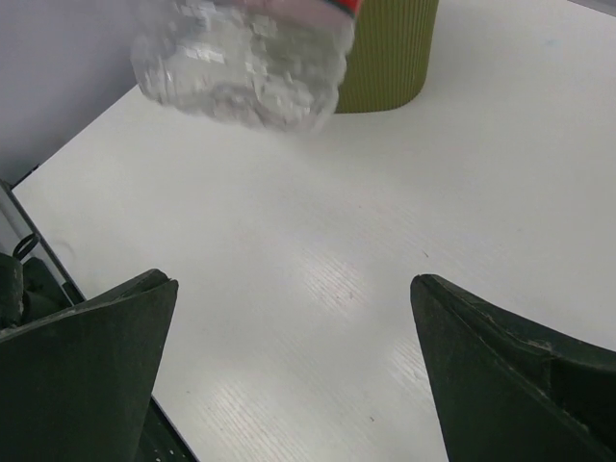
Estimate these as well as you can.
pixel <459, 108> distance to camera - 505 millimeters
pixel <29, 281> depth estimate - 501 millimeters
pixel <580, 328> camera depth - 379 millimeters
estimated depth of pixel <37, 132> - 627 millimeters
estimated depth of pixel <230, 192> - 519 millimeters
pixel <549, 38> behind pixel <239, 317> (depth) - 76 millimeters
